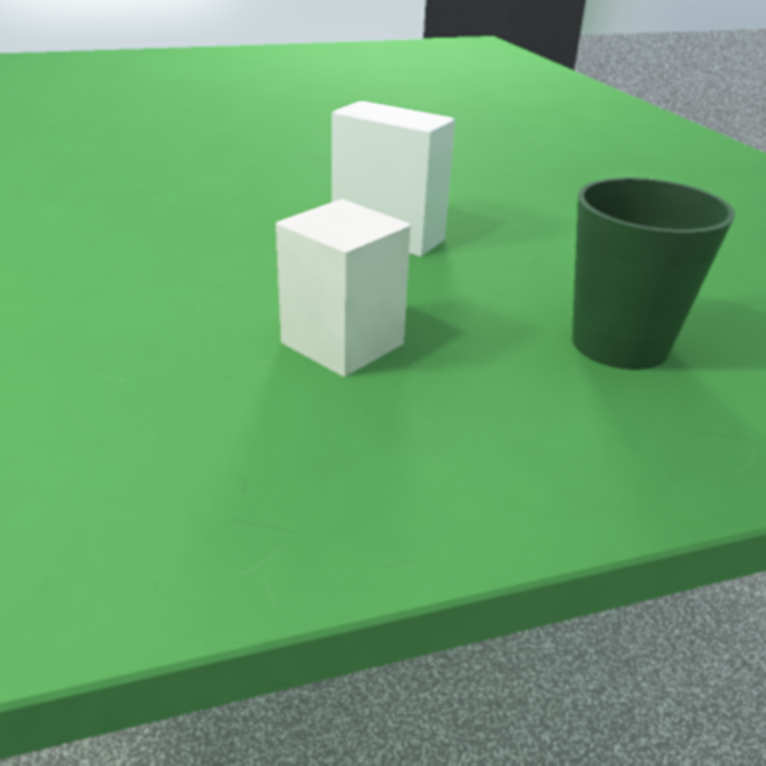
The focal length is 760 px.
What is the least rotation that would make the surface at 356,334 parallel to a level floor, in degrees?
Approx. 90°
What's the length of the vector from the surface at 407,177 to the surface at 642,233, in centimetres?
Approx. 20cm
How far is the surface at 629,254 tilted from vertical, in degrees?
Approx. 8°
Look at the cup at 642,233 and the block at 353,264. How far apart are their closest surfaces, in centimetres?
Approx. 9cm
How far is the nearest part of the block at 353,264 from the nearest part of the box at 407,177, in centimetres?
Approx. 10cm
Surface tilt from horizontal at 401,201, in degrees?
Approx. 90°
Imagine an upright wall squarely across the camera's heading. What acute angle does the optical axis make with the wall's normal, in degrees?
Approx. 34°
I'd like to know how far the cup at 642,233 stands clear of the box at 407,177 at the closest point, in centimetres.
Approx. 12cm
